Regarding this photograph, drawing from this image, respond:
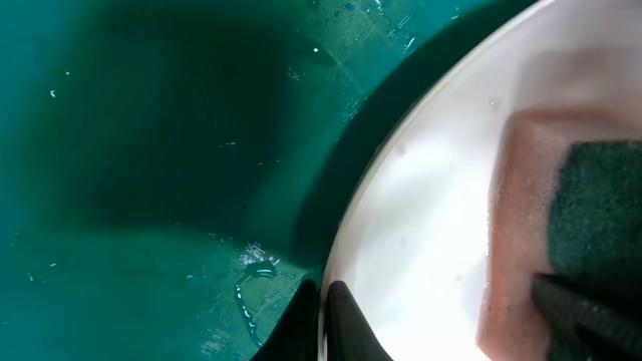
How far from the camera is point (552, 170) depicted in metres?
0.097

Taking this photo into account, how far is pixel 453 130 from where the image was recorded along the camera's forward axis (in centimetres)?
9.3

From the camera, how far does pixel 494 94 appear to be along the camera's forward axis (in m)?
0.091

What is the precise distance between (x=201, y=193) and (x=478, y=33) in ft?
0.285

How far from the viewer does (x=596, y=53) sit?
0.299 feet

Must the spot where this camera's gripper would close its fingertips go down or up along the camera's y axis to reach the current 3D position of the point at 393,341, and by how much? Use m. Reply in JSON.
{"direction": "down", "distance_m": 0.024}

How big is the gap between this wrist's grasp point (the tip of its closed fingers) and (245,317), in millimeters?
31

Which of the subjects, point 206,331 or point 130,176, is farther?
point 206,331

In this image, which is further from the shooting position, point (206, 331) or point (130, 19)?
point (206, 331)

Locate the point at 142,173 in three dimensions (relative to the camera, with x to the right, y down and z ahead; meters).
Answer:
(-0.048, -0.002, 0.087)

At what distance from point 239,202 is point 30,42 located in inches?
2.37

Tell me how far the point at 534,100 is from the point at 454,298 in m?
0.070

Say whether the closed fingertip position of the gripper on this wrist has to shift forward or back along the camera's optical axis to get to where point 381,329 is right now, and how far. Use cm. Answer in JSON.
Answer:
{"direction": "forward", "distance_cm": 1.9}

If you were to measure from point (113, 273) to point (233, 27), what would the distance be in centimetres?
7.8

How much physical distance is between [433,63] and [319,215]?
53mm

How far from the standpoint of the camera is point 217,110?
8.5 centimetres

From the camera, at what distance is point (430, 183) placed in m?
0.097

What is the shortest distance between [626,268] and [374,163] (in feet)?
0.265

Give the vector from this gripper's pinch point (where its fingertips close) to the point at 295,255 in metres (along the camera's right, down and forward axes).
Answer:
(-0.008, -0.010, 0.008)

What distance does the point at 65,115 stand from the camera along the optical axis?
0.080m

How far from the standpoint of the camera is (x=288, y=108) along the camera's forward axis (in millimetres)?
87

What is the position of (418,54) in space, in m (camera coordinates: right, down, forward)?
(0.025, -0.033, 0.086)

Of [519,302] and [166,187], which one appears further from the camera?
[519,302]

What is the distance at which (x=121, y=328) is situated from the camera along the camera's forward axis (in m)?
0.103

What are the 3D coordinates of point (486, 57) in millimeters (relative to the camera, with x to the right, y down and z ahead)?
(44, -33, 87)
